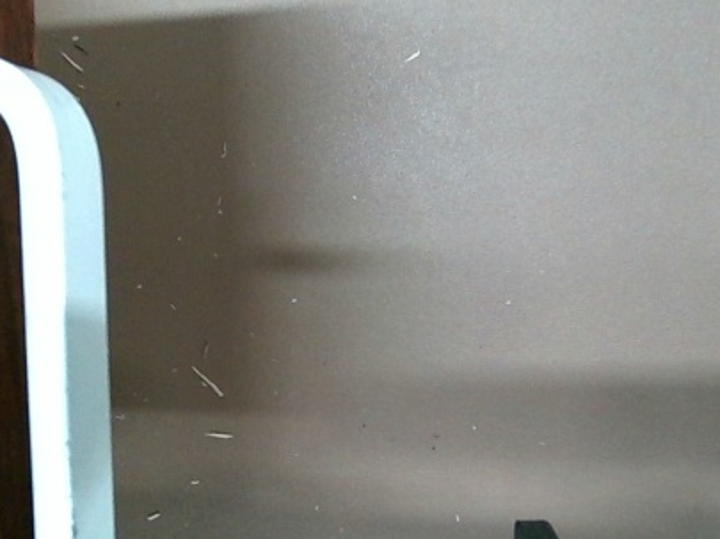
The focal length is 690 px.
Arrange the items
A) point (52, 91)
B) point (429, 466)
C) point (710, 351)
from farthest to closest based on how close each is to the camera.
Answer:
point (429, 466) > point (710, 351) > point (52, 91)

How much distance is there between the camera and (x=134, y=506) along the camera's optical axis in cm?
29.3

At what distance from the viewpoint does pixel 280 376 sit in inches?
10.85

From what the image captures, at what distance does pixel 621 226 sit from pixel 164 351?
7.29 inches

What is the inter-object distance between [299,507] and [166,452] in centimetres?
6.1

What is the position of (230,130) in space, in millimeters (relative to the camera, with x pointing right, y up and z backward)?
(-51, 55, -273)

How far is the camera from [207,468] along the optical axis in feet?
0.934

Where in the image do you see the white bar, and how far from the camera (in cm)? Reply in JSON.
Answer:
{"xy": [68, 386], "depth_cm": 10.6}

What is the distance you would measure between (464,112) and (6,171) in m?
0.163

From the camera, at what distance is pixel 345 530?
0.275m

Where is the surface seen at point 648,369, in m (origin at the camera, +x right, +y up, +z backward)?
(0.104, -0.036, -0.247)

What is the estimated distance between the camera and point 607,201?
24.6cm

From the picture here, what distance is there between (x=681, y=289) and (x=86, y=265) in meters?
0.207

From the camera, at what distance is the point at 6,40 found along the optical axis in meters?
0.147

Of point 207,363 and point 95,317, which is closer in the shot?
point 95,317

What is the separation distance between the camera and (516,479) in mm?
259

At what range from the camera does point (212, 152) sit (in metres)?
0.275

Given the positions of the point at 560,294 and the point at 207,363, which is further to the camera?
the point at 207,363
